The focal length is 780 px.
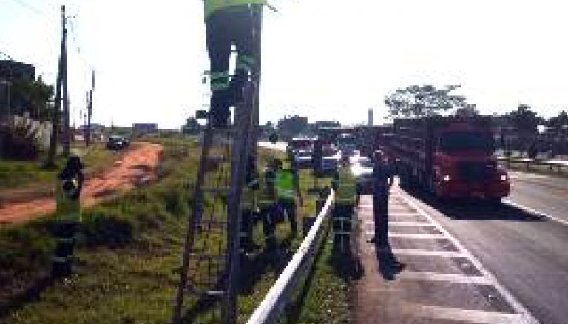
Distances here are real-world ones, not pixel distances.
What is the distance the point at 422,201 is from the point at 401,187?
8.78 m

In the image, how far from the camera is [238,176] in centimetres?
616

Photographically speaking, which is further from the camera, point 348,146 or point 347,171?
point 348,146

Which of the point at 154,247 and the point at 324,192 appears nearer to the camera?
the point at 154,247

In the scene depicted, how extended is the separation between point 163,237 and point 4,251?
534 centimetres

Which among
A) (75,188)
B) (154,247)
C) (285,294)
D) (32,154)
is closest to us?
(285,294)

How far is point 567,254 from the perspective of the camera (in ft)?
48.3

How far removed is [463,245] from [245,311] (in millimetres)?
8056

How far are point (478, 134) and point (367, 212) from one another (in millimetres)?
6080

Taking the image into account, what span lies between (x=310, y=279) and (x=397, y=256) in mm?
3656

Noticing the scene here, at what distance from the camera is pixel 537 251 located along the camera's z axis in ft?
49.7

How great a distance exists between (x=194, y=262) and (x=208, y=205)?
9214 millimetres

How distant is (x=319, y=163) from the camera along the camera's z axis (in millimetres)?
38735

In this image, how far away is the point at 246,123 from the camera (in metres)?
6.35

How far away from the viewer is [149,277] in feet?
38.1

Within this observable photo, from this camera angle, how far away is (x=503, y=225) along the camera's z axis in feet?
65.9

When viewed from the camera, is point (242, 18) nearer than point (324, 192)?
Yes

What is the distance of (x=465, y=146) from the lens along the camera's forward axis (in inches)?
1098

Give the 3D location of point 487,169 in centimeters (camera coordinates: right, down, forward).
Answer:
(692, 24, 2642)

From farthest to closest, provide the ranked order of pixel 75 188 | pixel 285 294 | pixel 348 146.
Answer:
pixel 348 146 > pixel 75 188 > pixel 285 294

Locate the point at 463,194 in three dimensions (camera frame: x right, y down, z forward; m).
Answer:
(6.06, 1.09, 26.33)

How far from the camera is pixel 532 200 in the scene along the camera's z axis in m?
28.1

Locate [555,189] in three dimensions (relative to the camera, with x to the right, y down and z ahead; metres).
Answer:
(12.28, 1.23, 35.06)
